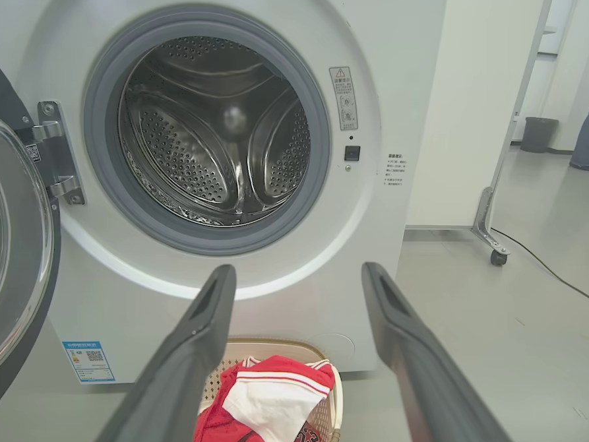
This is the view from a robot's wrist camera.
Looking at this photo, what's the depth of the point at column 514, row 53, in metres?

1.034 metres.

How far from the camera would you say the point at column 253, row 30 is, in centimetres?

41.0 centimetres.

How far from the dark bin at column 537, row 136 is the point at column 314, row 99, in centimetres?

375.7 centimetres.

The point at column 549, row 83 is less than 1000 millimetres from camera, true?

No.

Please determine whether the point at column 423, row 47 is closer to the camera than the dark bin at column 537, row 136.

Yes.

